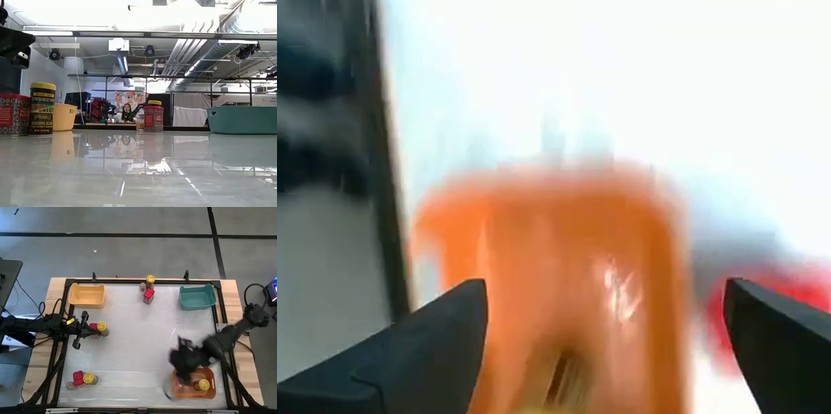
Prompt: Do I correct left or right to get aligned with the orange bin at pixel column 561, row 263? Use a full sentence.
Response: To line up with the orange bin at pixel column 561, row 263, the gripper must shift left.

Prompt: How far is the orange bin at pixel column 561, row 263 beyond where the jaws currently end, along the gripper axis, in centimetres? Use a full sentence.
Response: Depth-wise, along the approach, the orange bin at pixel column 561, row 263 lies in front of the fingers by 18.4cm.

